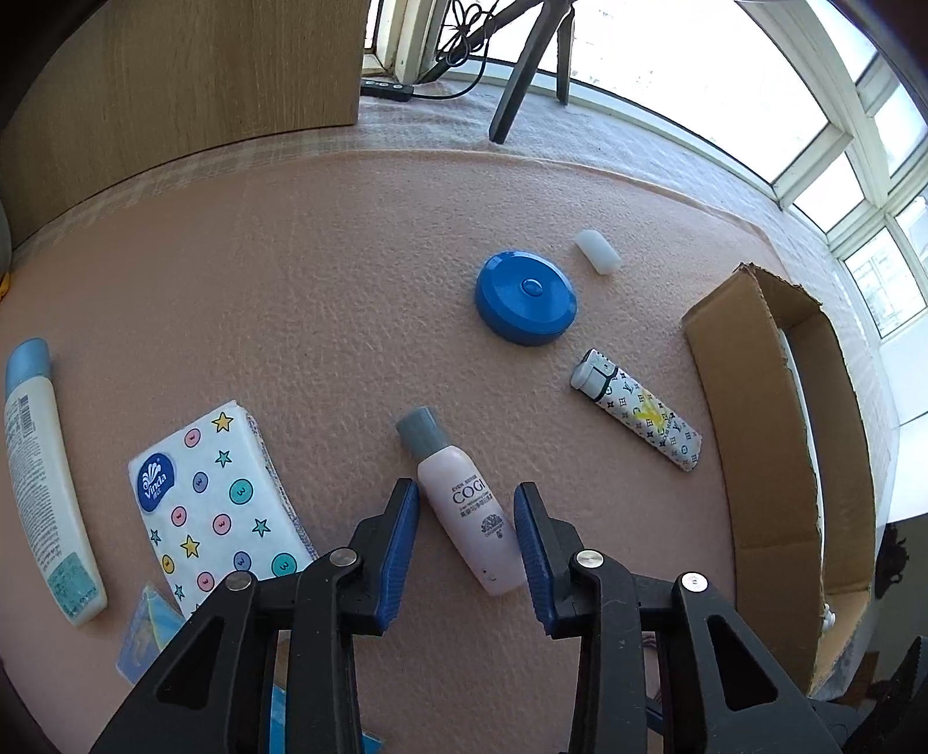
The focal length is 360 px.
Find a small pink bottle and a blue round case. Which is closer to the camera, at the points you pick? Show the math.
Small pink bottle: at (464, 511), depth ≈ 11.5 cm
Blue round case: at (524, 305), depth ≈ 15.6 cm
Compare the depths: 11.5 < 15.6
Closer to the camera: small pink bottle
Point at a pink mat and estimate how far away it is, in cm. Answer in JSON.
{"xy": [325, 279], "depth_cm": 15.3}
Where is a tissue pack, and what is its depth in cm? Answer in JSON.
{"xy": [215, 505], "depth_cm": 8.4}
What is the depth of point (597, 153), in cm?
27.9
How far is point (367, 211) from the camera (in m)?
0.17
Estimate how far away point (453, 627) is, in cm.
11.4
